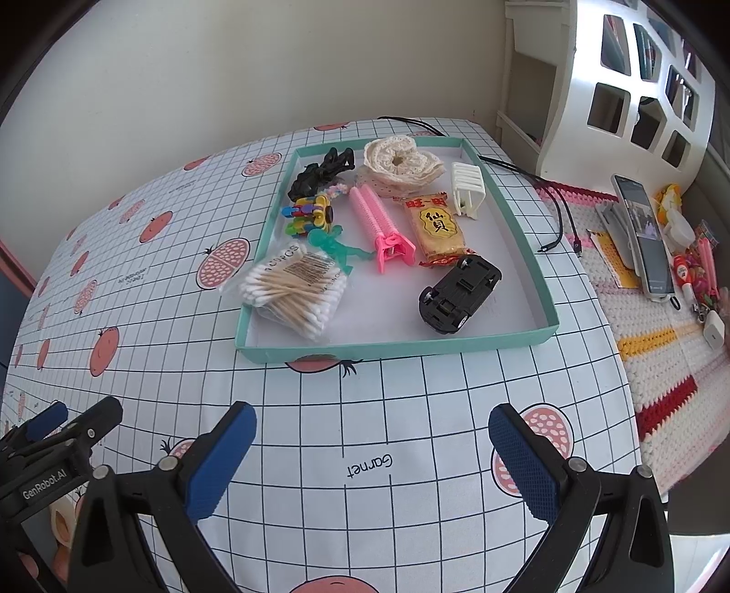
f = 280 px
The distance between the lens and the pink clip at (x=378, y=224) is two hundred thirty-three millimetres.
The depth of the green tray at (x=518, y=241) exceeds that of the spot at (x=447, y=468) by sixty millimetres.
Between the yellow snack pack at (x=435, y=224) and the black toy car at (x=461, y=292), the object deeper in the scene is the yellow snack pack.
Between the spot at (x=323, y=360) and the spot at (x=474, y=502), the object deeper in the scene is the spot at (x=323, y=360).
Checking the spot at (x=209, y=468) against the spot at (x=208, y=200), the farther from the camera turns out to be the spot at (x=208, y=200).
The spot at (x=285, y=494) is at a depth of one hundred fifty-six millimetres.
